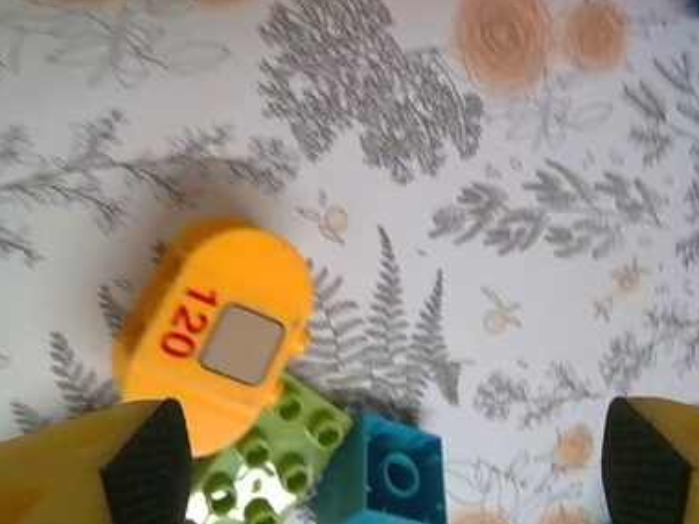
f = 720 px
Carrying the green brick located at (258, 482) to the small blue brick located at (381, 478) means a horizontal move to the right in the frame.
Gripper direction (vertical, image) to get closer to the small blue brick located at (381, 478): down.
